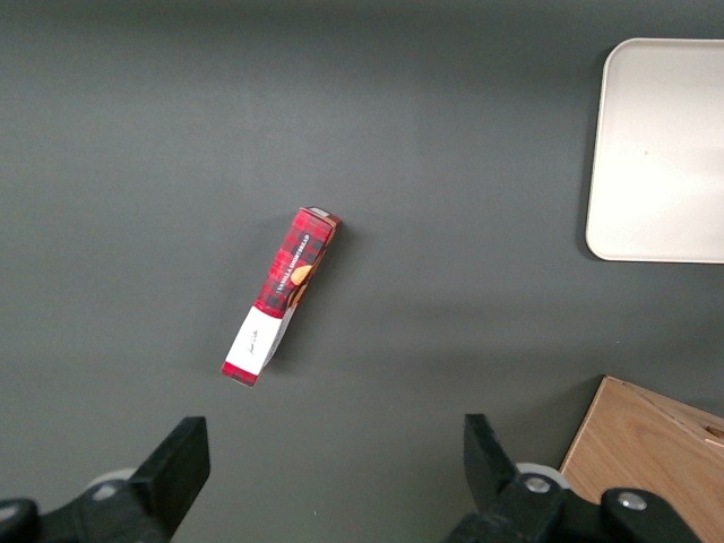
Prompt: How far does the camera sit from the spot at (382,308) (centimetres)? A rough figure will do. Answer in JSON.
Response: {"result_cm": 58}

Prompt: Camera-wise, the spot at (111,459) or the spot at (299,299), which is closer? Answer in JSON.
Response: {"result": "spot at (299,299)"}

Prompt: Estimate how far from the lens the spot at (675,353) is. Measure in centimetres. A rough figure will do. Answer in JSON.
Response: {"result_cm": 60}

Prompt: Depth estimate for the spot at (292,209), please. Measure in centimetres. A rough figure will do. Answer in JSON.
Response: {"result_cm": 56}

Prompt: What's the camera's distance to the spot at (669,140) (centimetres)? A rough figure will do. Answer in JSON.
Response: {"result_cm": 55}

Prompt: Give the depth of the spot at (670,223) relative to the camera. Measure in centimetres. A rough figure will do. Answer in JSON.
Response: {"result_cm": 57}

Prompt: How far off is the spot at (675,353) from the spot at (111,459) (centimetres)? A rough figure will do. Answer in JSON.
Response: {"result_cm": 80}

